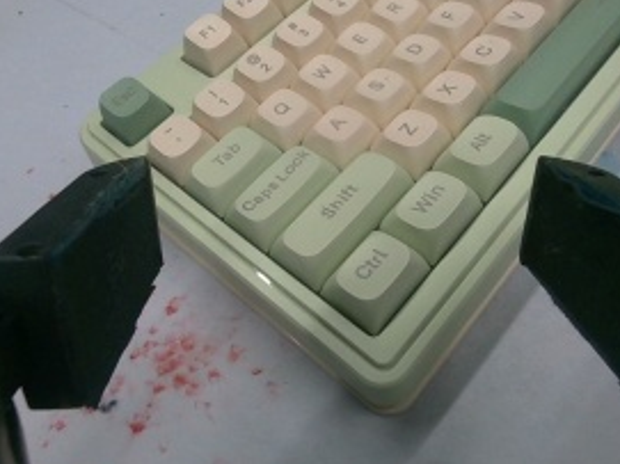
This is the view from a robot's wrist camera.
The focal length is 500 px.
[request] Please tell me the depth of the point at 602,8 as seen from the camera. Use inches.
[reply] 5.9 in
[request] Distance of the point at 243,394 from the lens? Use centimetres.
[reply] 14.0 cm
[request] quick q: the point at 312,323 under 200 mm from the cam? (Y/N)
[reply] Y
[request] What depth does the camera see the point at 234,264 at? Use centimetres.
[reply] 13.6 cm
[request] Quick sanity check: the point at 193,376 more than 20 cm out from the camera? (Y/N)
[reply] N
